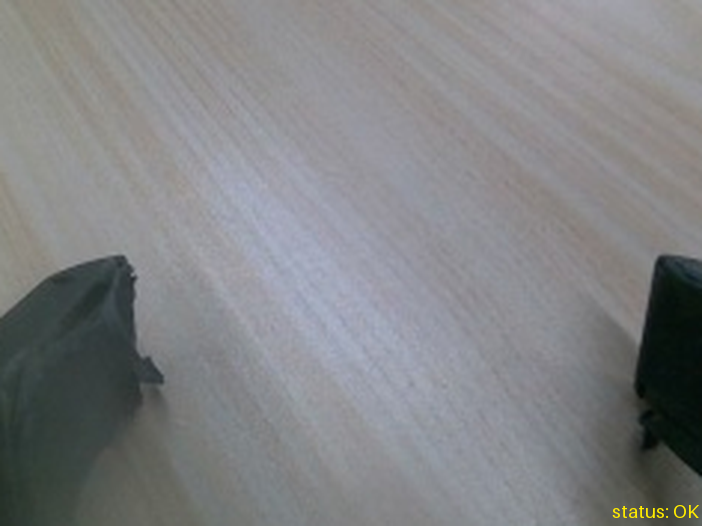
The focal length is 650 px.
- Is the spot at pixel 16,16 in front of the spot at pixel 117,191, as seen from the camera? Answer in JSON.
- {"answer": false}
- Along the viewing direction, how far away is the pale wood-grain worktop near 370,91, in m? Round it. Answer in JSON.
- {"answer_m": 0.13}
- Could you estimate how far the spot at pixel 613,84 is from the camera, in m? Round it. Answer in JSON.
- {"answer_m": 0.14}
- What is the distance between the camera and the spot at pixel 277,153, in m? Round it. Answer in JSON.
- {"answer_m": 0.13}
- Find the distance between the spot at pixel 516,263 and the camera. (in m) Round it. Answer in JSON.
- {"answer_m": 0.12}
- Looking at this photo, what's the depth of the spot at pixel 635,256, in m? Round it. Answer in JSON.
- {"answer_m": 0.12}
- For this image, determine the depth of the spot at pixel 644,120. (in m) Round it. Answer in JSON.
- {"answer_m": 0.13}
